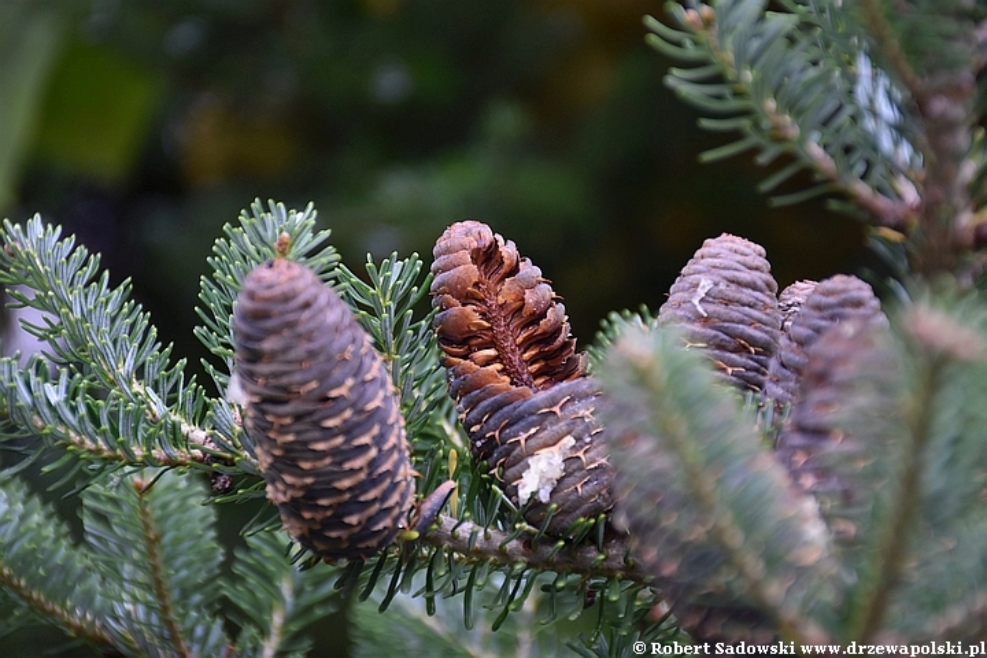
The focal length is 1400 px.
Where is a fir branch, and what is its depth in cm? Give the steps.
Pixel: (710, 490)
Edges: (614, 347), (814, 640)
Span in pixels = sqrt((814 - 614)^2 + (640 - 347)^2) = 355 px
Real span: about 5.1 cm
Distance = focal length * real span / span in pixels = 1400 * 5.1 / 355 = 20.1 cm
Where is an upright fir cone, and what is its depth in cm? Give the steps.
Pixel: (517, 377)
Edges: (457, 224), (575, 520)
Span in pixels = sqrt((575 - 457)^2 + (520 - 224)^2) = 319 px
Real span: about 6.7 cm
Distance = focal length * real span / span in pixels = 1400 * 6.7 / 319 = 29.4 cm
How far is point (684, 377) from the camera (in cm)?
19.5
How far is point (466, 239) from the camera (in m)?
0.30
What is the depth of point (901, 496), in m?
0.19
